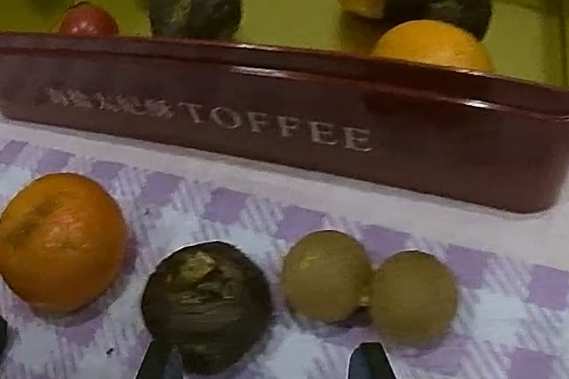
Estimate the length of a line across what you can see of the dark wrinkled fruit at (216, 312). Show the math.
Real span ≈ 3.3 cm
Edge pixels: (164, 260), (251, 348)
Span in pixels = sqrt((251 - 164)^2 + (348 - 260)^2) = 124 px
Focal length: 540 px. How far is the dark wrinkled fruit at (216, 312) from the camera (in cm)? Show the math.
Distance = focal length * real span / span in pixels = 540 * 3.3 / 124 = 14.4 cm
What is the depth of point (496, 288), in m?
0.141
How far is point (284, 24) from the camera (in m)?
0.215
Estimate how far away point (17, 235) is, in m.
0.143
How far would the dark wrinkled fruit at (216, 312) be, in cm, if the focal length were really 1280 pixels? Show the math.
Distance = focal length * real span / span in pixels = 1280 * 3.3 / 124 = 34.1 cm
